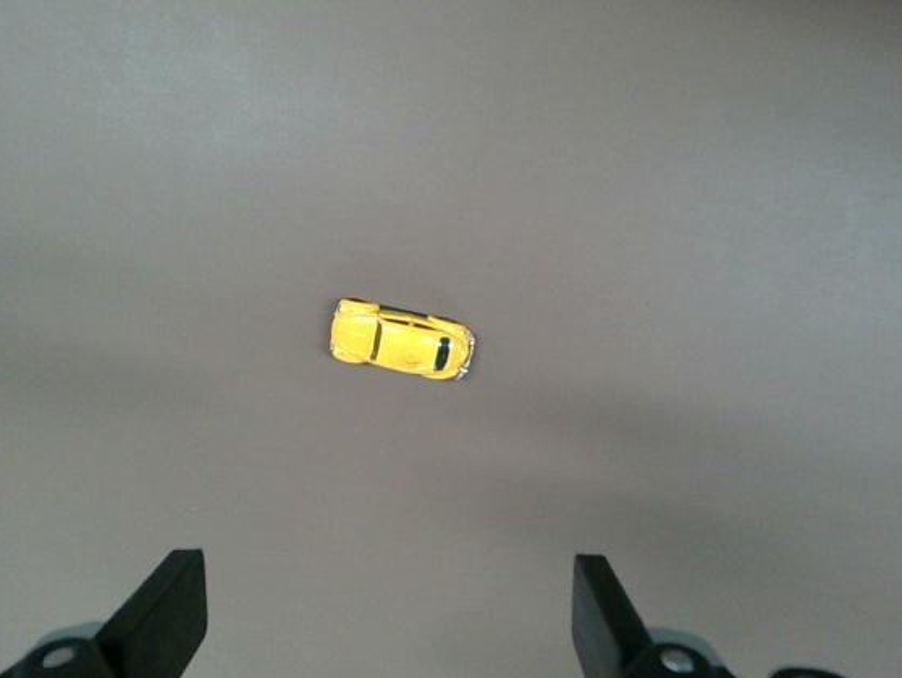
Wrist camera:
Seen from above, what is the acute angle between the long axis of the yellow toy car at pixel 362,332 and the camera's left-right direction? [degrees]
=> 11
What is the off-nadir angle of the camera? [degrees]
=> 10
